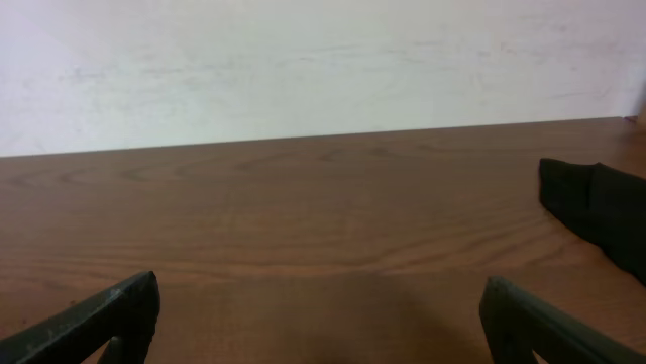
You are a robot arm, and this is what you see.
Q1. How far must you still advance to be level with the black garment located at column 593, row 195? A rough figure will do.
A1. 11 in

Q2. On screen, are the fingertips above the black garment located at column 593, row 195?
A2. no

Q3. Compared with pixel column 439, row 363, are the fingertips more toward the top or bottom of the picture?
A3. top

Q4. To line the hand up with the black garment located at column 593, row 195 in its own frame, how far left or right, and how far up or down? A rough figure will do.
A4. 13 in to the right, 4 in down

